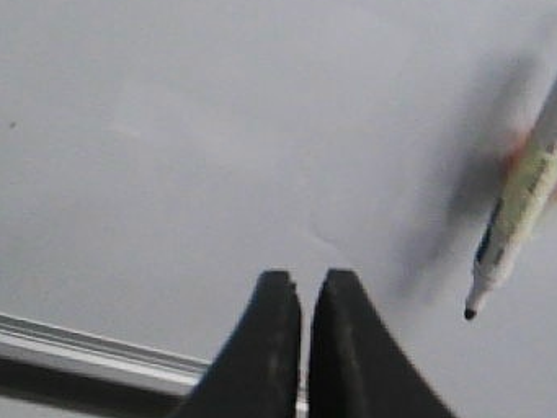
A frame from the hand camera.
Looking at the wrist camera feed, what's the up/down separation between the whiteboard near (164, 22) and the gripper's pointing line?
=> 0.4 cm up
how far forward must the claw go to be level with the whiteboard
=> 15.6 cm
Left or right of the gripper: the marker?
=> right
